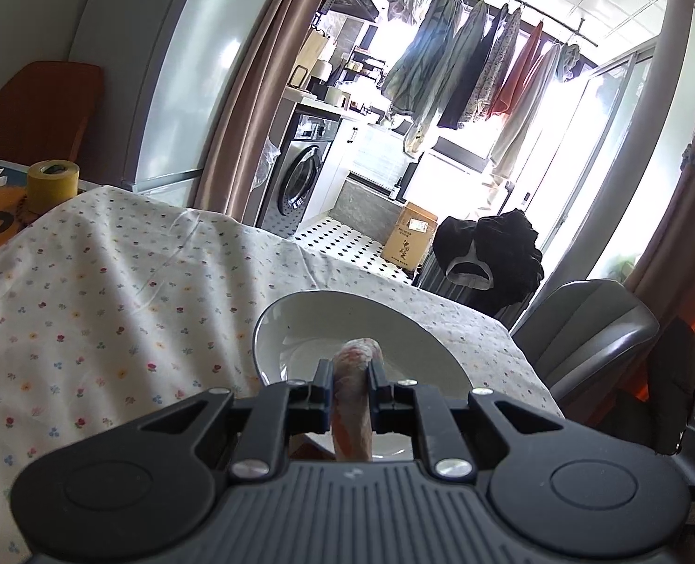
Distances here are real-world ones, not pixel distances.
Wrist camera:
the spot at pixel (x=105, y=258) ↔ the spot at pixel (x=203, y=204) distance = 3.0 feet.
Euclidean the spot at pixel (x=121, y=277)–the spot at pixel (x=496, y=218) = 4.2 feet.
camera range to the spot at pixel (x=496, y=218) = 4.1 feet.
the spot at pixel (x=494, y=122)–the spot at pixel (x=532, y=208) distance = 1.9 feet.
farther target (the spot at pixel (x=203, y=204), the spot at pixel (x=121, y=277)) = The spot at pixel (x=203, y=204).
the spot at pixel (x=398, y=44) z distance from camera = 7.4 feet.
